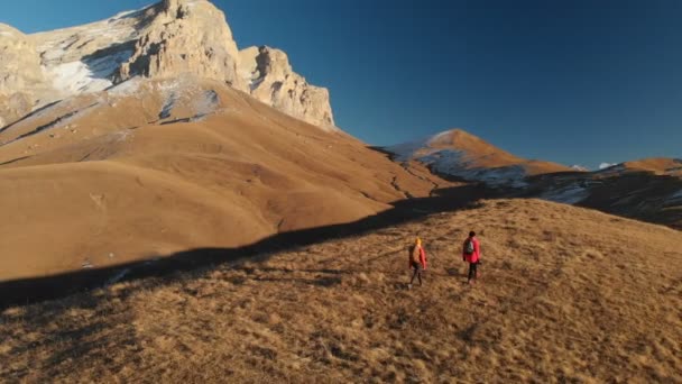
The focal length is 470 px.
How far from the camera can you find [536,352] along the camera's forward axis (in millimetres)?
16469

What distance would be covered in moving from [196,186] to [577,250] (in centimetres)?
6540

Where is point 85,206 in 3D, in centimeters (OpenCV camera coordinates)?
(-3365, 185, 6147)

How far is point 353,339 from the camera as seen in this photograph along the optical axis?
17297 mm

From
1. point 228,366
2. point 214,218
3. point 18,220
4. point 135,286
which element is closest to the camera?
point 228,366

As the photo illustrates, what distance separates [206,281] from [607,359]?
18.7 metres

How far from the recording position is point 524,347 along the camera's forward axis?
1677cm

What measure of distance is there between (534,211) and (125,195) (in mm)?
54081

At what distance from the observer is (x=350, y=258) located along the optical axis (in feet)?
88.5

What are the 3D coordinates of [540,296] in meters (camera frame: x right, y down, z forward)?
(8.78, 4.62, 20.55)

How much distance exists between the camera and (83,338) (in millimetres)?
17938

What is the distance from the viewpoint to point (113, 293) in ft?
79.5

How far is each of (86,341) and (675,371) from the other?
20725 mm

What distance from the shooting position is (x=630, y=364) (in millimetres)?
15773

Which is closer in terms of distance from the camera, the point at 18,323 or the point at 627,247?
the point at 18,323

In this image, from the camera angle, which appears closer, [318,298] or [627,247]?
[318,298]

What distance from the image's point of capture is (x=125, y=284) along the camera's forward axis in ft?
84.7

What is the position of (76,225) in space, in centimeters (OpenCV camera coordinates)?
(-3225, 404, 5691)

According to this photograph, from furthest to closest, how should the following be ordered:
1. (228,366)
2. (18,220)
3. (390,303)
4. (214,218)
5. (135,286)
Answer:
(214,218) > (18,220) > (135,286) > (390,303) > (228,366)

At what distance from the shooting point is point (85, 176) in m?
67.6

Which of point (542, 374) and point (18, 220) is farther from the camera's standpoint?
point (18, 220)

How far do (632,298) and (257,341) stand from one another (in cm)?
1624

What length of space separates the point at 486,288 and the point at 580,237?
39.1 feet
